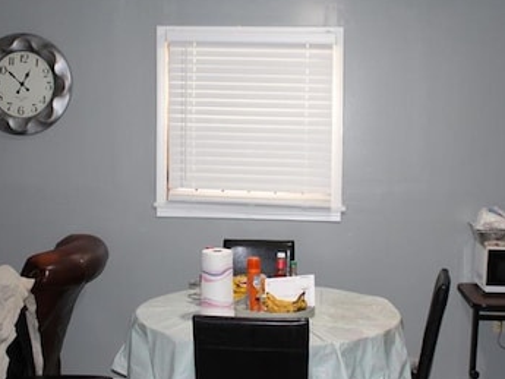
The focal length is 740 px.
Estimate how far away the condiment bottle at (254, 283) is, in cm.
330.3
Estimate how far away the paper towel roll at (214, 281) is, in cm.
315.6
